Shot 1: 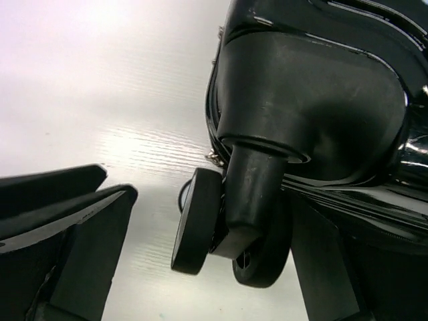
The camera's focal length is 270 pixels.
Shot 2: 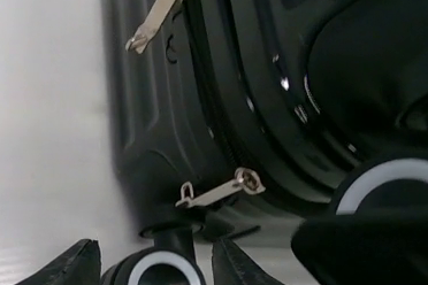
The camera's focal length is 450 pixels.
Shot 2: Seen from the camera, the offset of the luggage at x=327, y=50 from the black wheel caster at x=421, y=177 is 0.8 inches left, 2.0 inches up and 1.2 inches forward.
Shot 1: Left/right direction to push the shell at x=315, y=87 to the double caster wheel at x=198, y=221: left.
